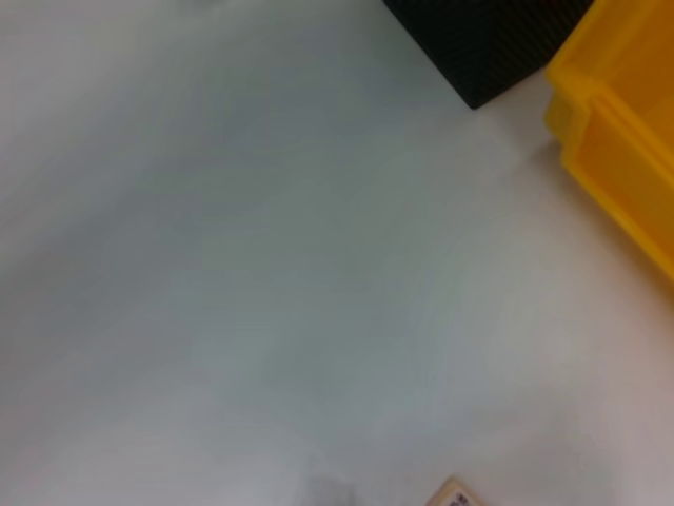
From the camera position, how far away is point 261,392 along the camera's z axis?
0.719ft

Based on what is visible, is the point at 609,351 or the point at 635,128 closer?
the point at 635,128

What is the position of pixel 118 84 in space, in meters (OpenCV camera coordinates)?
(-0.091, -0.068, 0.259)

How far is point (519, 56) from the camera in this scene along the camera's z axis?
221mm

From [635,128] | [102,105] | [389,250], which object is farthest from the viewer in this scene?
[102,105]

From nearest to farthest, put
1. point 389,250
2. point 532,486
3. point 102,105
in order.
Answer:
point 532,486 < point 389,250 < point 102,105

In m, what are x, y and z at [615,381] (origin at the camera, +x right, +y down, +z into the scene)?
(0.088, 0.041, 0.209)

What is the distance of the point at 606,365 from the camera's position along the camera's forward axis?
0.211 metres

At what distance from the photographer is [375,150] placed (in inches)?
9.45

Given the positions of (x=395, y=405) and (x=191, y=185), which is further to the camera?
(x=191, y=185)

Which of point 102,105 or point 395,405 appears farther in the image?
point 102,105

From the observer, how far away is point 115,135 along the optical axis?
25.2 centimetres

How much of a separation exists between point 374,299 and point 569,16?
0.115 metres

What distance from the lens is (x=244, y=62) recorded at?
256mm

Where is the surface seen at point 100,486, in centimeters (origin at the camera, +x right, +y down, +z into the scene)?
(-8.2, 7.8, 21.6)

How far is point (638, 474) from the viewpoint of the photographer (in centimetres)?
20.1

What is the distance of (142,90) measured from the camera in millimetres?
257

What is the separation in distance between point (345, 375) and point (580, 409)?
0.253 feet

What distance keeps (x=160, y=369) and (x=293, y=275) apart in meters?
0.057

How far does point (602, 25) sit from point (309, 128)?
11.5 centimetres

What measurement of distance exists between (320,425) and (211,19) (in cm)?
16.8

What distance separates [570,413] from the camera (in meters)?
0.208

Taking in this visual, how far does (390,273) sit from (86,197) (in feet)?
0.394
